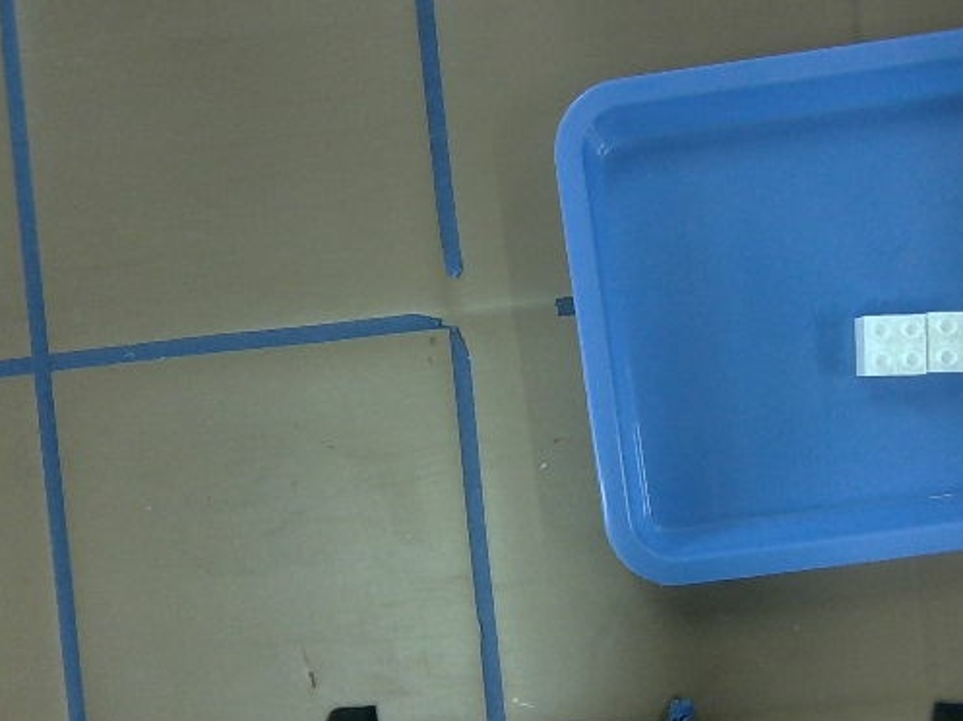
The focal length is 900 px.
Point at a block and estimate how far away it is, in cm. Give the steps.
Pixel: (888, 340)
Opposite edges: (857, 344), (925, 344)
Apparent size = 925 - 857 = 68 px
Real size: about 3.5 cm
Depth = focal length * real size / apparent size = 900 * 3.5 / 68 = 46.3 cm
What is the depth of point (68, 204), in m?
0.514
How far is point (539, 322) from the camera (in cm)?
50.3
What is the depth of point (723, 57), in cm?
49.8
